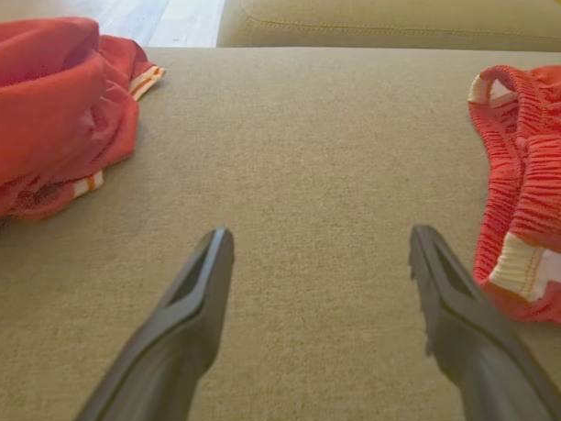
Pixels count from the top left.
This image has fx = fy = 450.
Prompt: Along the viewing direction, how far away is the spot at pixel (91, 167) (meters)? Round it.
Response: 0.24 m

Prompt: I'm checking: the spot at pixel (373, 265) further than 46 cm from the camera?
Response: no

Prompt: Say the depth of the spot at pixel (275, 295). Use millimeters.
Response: 195 mm

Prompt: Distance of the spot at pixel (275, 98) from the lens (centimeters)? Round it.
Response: 32 cm

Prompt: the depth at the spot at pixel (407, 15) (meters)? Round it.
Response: 0.60 m

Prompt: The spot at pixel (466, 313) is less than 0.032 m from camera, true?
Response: no

